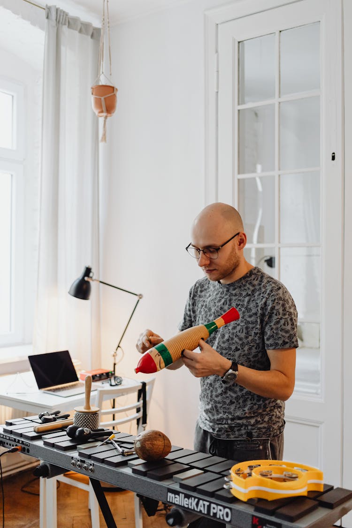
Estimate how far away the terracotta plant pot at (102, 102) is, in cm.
306.6
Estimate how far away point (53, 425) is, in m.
1.96
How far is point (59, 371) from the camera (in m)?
3.12
